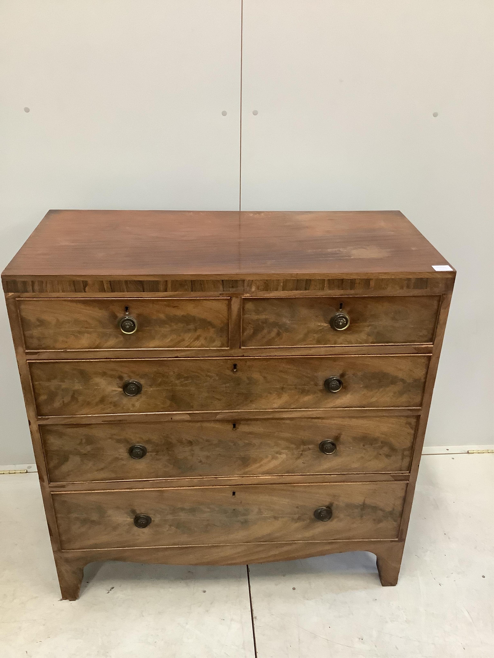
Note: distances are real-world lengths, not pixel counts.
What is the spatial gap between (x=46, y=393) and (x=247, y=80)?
3.57 ft

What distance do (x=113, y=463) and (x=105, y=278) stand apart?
0.56 m

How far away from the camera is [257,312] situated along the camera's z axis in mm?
1473

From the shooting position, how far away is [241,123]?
6.07ft

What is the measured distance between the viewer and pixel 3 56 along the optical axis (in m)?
1.73

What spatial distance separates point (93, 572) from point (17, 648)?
319mm

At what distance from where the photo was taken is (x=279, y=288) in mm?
1437

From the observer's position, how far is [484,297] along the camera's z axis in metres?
2.20

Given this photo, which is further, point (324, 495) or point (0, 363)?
point (0, 363)

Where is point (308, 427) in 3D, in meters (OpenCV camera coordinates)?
(0.17, 0.27, 1.66)

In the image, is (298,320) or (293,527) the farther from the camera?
(293,527)

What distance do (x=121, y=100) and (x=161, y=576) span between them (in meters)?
1.51

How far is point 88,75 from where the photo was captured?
1.76m

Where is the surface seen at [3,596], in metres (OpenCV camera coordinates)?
(-0.76, 0.84, 1.86)

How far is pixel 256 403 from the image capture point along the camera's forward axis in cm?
160

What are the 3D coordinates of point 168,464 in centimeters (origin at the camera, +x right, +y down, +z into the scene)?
(-22, 38, 167)

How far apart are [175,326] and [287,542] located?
31.7 inches

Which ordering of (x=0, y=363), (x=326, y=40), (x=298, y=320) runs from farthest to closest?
(x=0, y=363) > (x=326, y=40) > (x=298, y=320)

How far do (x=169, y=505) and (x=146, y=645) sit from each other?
1.35 feet

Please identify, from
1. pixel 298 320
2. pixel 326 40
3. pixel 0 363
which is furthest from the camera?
pixel 0 363

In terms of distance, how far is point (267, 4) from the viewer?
171 centimetres

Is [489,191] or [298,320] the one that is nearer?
[298,320]

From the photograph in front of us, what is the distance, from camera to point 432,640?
177cm
